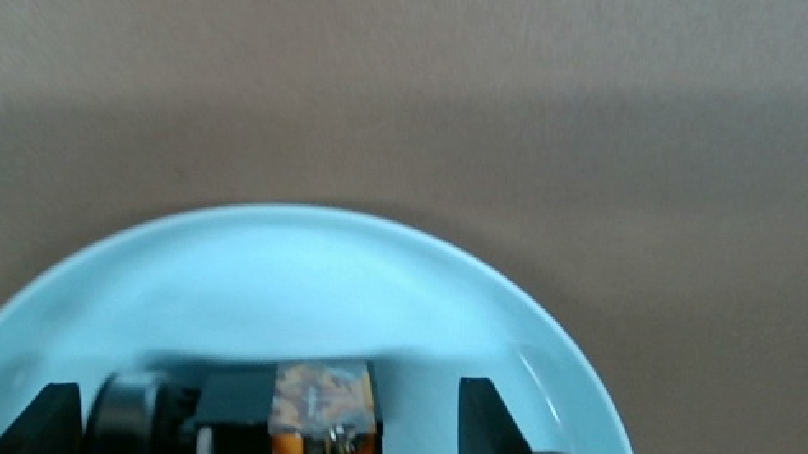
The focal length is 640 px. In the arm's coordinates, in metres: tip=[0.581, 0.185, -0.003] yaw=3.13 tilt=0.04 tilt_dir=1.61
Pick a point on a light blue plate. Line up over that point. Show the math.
Light blue plate: pixel (234, 283)
Where the gripper would land: (274, 393)
Error right in the image ~ -0.009 m
Error up in the image ~ 0.029 m
Image right, in the arm's axes = (cos(yaw), sin(yaw)) = (cos(3.13), sin(3.13)) = (-1.000, 0.012)
Image up, in the arm's axes = (-sin(yaw), cos(yaw)) = (-0.012, -1.000)
Move = error right * image right + error up * image up = -0.009 * (-1.000, 0.012) + 0.029 * (-0.012, -1.000) = (0.009, -0.029) m
New position = tip + move = (0.581, 0.185) + (0.009, -0.029) = (0.590, 0.156) m
Distance to move = sqrt(0.009**2 + (-0.029)**2) = 0.030 m
Already lined up (within 0.02 m)? 0.030 >= 0.02, so no
